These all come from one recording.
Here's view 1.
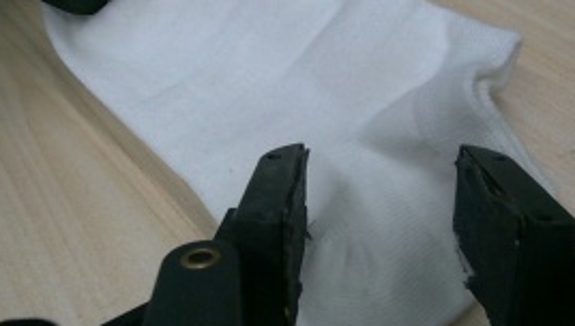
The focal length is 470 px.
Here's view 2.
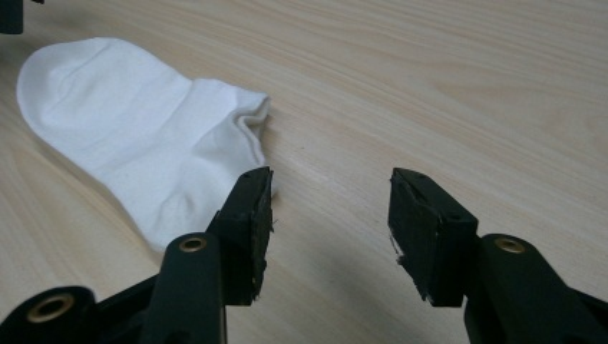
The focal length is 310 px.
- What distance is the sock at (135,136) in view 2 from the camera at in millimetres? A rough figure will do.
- Roughly 177 millimeters.
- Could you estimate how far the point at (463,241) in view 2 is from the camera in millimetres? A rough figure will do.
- I'd say 67 millimeters.
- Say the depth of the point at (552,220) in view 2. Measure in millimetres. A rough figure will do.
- The camera is 134 millimeters from the point at (552,220) in view 2.
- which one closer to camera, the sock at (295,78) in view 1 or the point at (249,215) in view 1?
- The point at (249,215) in view 1, it seems.
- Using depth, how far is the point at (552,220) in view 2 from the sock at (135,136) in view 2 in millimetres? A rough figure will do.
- It's about 213 millimeters.
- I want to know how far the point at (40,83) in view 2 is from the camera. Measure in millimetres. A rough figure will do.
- The camera is 191 millimeters from the point at (40,83) in view 2.
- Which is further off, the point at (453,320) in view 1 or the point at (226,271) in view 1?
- I'd go with the point at (453,320) in view 1.
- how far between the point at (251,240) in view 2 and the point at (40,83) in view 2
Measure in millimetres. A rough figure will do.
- The distance is about 205 millimeters.
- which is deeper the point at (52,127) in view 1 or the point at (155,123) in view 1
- Looks like the point at (52,127) in view 1.
